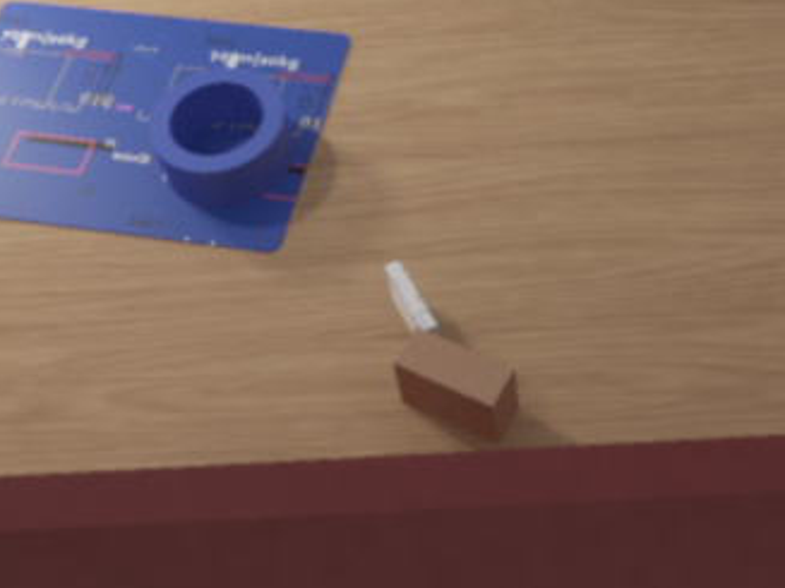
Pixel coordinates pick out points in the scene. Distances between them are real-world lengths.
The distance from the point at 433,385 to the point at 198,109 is 13.5 inches.
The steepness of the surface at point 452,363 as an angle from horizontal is 0°.
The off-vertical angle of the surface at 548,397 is 90°.
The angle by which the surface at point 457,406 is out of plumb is 0°.
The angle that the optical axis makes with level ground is 56°.
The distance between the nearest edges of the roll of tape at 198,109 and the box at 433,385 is 8.2 inches.
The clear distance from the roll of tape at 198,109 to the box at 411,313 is 5.8 inches.
